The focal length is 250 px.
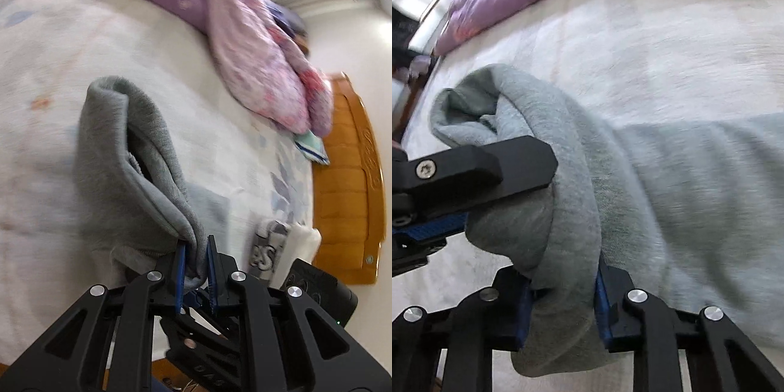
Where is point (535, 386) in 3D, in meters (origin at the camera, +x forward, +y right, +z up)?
(0.229, -0.053, -0.223)

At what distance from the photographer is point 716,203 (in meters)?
0.176

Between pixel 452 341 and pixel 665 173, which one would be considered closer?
pixel 452 341

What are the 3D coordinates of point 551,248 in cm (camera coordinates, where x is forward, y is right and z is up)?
(8.2, -1.2, -1.8)

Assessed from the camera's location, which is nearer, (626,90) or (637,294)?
(637,294)

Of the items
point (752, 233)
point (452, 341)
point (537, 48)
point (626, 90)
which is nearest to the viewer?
point (452, 341)

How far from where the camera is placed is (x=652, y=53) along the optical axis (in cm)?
27.5

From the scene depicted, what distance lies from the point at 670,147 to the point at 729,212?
2.87 inches

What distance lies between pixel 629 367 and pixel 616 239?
0.154m

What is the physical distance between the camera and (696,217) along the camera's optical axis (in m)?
0.182

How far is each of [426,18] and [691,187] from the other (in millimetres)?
2467

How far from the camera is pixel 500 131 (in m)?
0.094

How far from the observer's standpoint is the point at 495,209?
2.93 inches

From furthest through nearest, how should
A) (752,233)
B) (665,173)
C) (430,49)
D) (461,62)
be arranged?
(430,49), (461,62), (665,173), (752,233)

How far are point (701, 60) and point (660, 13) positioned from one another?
0.397 feet

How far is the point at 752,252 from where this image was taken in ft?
0.518

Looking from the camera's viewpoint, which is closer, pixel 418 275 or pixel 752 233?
pixel 752 233

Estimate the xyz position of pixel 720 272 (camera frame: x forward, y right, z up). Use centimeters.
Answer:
(16.8, 10.2, -5.8)

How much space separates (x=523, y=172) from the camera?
0.252ft

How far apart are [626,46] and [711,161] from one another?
0.706 ft

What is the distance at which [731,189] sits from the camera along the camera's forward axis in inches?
6.74

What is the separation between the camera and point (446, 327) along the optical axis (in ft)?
0.202

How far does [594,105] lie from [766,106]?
0.662ft
